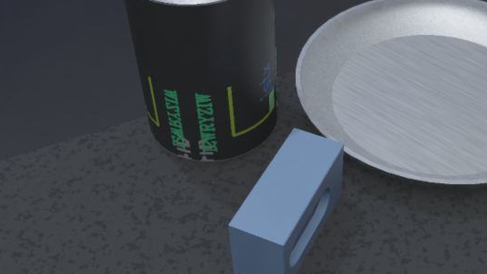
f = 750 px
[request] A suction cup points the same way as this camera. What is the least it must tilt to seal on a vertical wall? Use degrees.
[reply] 44°
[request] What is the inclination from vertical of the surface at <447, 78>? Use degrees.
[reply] 90°
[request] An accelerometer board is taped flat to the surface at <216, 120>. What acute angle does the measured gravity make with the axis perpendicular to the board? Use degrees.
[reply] 90°
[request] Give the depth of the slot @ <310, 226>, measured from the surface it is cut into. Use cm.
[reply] 0.5 centimetres
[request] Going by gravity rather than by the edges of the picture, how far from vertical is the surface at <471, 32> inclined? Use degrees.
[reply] 62°
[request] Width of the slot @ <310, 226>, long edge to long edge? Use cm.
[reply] 1.9 centimetres
